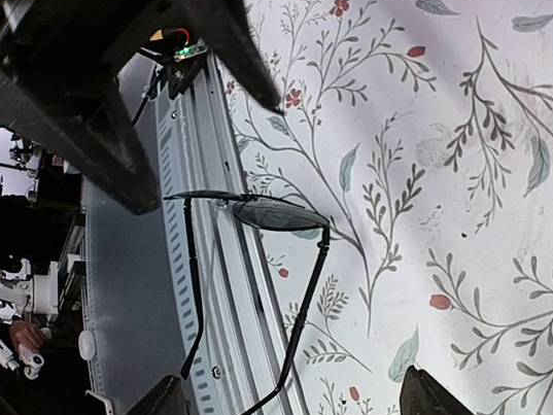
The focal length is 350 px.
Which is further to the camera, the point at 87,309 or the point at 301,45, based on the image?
the point at 87,309

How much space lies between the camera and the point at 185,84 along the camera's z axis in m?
0.374

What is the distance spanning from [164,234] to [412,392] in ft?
1.037

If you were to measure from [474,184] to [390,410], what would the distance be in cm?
11.8

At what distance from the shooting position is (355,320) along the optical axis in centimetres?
17.7

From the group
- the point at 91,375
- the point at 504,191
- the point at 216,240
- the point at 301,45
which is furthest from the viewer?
the point at 91,375

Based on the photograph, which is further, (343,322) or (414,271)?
(343,322)

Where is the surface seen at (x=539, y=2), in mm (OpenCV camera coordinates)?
(128, -103, 119)

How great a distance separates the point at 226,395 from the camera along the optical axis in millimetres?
243

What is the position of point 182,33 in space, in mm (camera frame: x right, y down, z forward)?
(-116, -213, 386)

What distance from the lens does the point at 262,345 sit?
0.742 feet

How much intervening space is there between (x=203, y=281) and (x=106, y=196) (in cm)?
37.5

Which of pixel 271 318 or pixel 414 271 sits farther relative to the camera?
pixel 271 318

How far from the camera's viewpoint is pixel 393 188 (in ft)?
0.567

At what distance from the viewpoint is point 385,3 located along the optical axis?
19.2cm

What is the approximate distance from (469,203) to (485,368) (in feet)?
0.243

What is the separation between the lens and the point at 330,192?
20.5 cm

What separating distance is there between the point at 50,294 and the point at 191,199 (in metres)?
0.749

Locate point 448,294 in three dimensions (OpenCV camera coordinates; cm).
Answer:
(7.8, 3.9, 14.2)

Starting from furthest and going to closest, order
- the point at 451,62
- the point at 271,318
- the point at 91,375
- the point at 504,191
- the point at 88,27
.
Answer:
the point at 91,375
the point at 271,318
the point at 451,62
the point at 504,191
the point at 88,27

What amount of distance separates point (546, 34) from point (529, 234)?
9.6cm

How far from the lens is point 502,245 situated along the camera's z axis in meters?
0.127

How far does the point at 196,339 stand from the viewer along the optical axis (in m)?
0.280
